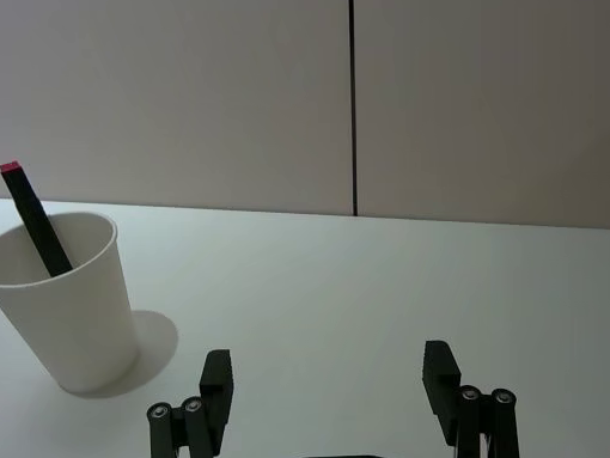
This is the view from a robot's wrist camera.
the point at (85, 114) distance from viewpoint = 53.5 centimeters
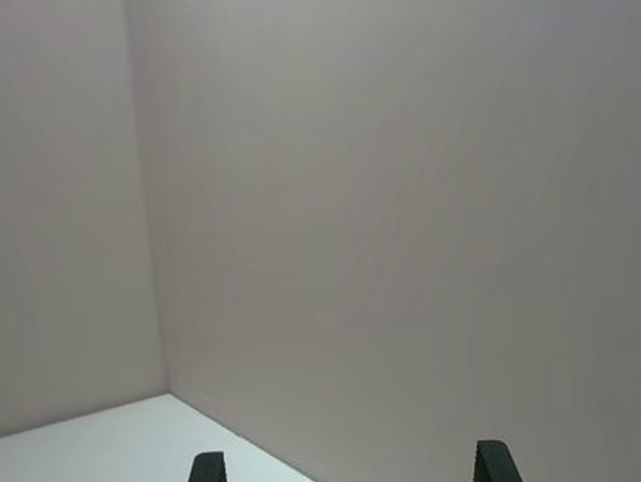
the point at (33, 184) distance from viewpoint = 84.1 centimeters
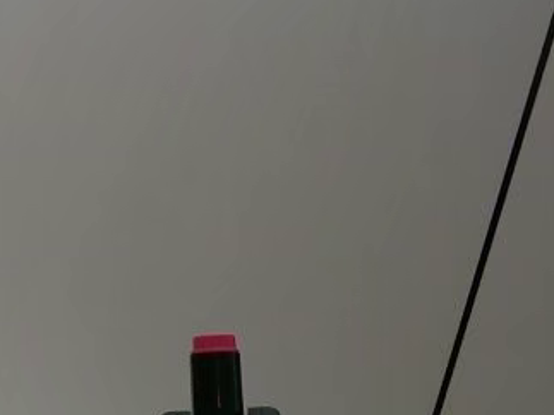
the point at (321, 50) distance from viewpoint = 39.4 centimeters
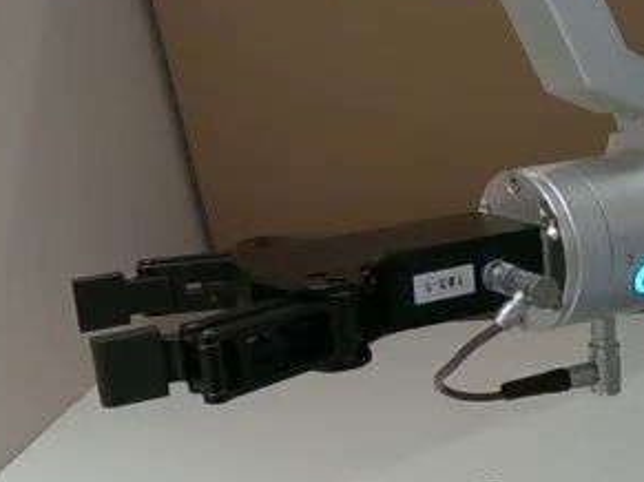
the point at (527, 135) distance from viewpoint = 77.8 centimeters
